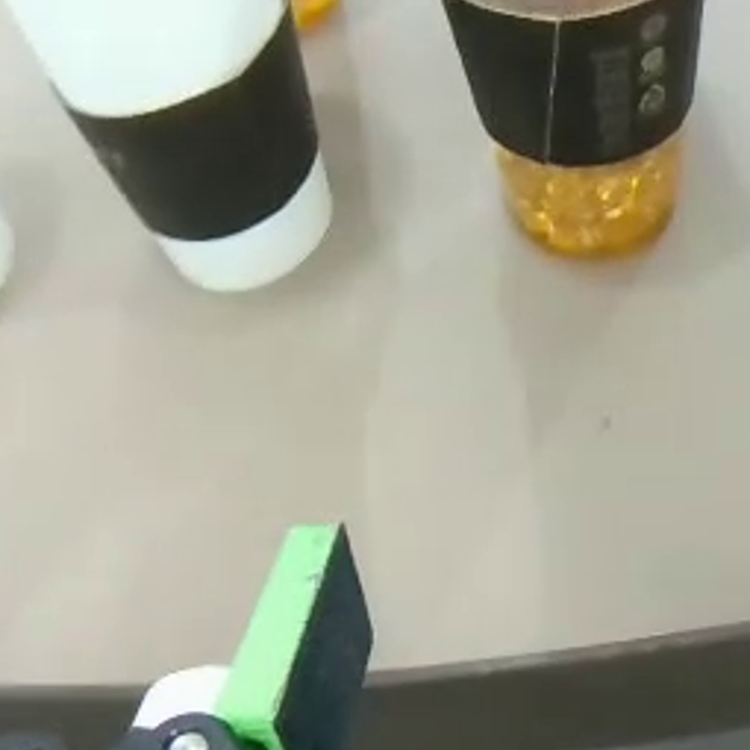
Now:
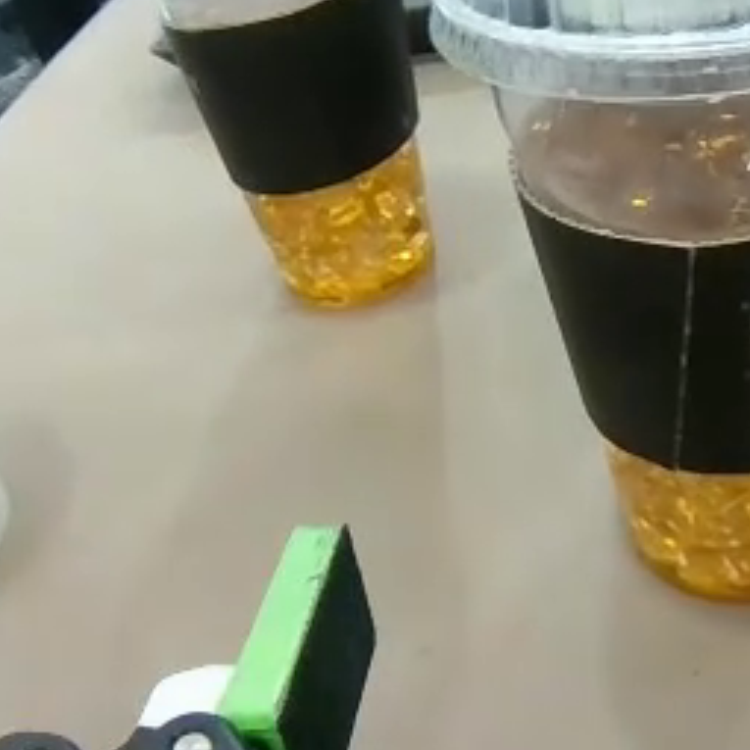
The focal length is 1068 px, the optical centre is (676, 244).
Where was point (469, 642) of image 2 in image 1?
[397, 299]
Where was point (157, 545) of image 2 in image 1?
[144, 248]
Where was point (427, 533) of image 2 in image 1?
[359, 219]
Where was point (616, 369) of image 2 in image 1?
[505, 96]
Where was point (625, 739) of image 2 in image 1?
[514, 363]
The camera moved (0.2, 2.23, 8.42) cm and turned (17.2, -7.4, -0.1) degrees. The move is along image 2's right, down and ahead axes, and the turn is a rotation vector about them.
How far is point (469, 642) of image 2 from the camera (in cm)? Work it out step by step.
Match in image 1: (397, 299)
Lens distortion: too large to triangulate
Depth ≈ 23.5 cm
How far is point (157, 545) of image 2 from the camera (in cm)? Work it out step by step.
Match in image 1: (144, 248)
Lens distortion: too large to triangulate
Depth ≈ 26.5 cm
